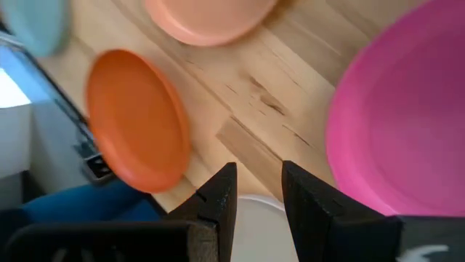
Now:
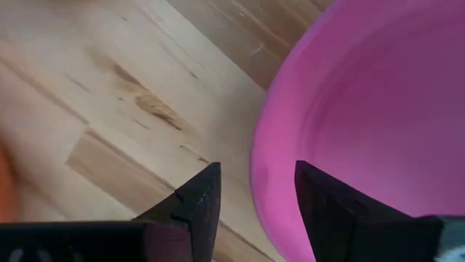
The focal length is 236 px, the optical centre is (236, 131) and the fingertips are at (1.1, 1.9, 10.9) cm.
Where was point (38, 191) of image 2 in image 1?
[197, 153]
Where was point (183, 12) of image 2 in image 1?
[293, 50]
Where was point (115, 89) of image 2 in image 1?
[250, 91]
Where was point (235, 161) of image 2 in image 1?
[316, 135]
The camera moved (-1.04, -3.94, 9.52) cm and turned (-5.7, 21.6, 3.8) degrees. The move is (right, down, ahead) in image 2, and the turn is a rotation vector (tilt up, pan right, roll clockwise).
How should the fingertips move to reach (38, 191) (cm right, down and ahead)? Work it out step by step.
Match in image 1: (197, 153)
Lens distortion: small
Corrected for the turn = (197, 153) rotated by (5.7, -21.6, -3.8) degrees = (96, 137)
Parallax in x = 96 - 38 = 58 px
Pixels from centre = 96 - 236 = -140 px
Depth = (focal length × move right - pixels from centre × move ahead) / parallax = (236 × (-1.04) - (-140) × 9.52) / 58 = (-245.44 - (-1332.8)) / 58 = 1087.36 / 58 = 18.7 cm
Right of the camera ≈ -15.9 cm
Down from the camera ≈ 4.8 cm
From the fingertips = (right, down, depth) - fingertips = (-15.9, 4.8, 18.7) - (1.1, 1.9, 10.9) = (-17.0, 2.9, 7.8) cm
If I closed now, would that point be between the fingertips? no
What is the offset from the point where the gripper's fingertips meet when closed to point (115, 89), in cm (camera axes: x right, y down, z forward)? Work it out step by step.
Match in image 1: (250, 91)
Lens distortion: small
Corrected for the turn = (250, 91) rotated by (5.7, -21.6, -3.8) degrees = (154, 65)
Parallax in x = 154 - 115 = 39 px
Pixels from centre = 154 - 236 = -82 px
Depth = (focal length × move right - pixels from centre × move ahead) / parallax = (236 × (-1.04) - (-82) × 9.52) / 39 = (-245.44 - (-780.64)) / 39 = 535.2 / 39 = 13.7 cm
Right of the camera = (x - centre x) × depth / focal length = (115 - 236) × 13.7 / 236 = -7.0 cm
Down from the camera = (y - centre y) × depth / focal length = (89 - 131) × 13.7 / 236 = -2.4 cm
From the fingertips = (right, down, depth) - fingertips = (-7.0, -2.4, 13.7) - (1.1, 1.9, 10.9) = (-8.1, -4.3, 2.8) cm
If I closed now, would that point be between the fingertips? no
